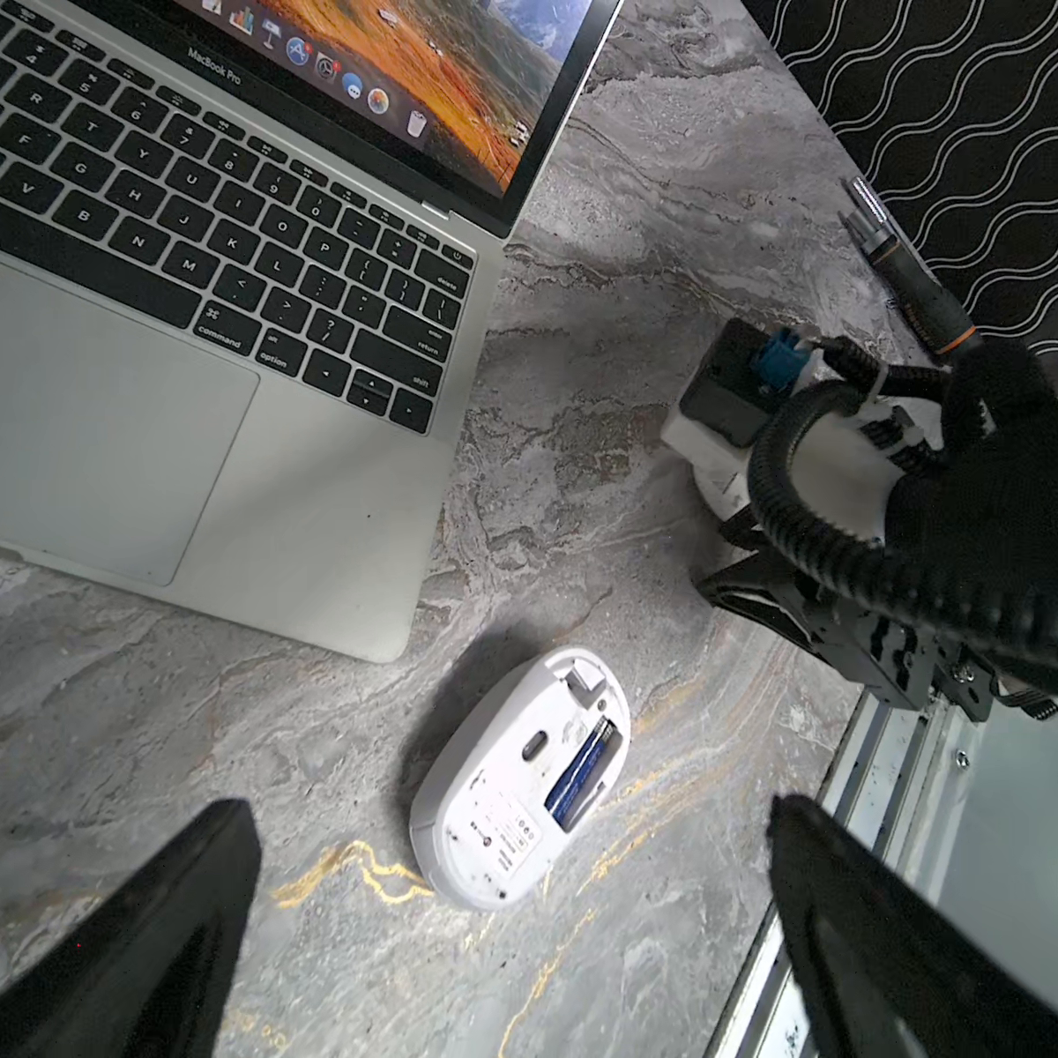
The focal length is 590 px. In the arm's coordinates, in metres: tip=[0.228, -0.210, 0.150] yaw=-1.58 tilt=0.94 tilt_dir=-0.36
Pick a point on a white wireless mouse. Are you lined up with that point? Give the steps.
White wireless mouse: pixel (524, 773)
Spot straight below the gripper: (351, 794)
Offset right in the picture ≈ 0.056 m
Offset up in the picture ≈ 0.006 m
Picture right, in the arm's axes = (cos(yaw), sin(yaw)) = (cos(-1.58), sin(-1.58)) = (-0.009, -1.000)
Picture up, in the arm's axes = (-sin(yaw), cos(yaw)) = (1.000, -0.009)
Move = offset right × picture right + offset up × picture up = 0.056 × (-0.009, -1.000) + 0.006 × (1.000, -0.009) = (0.005, -0.056) m
Goal = tip + move = (0.228, -0.210) + (0.005, -0.056) = (0.233, -0.266) m
Distance to move = √(0.005² + (-0.056)²) = 0.056 m
Lined up (within 0.02 m)? 0.056 ≥ 0.02, so no
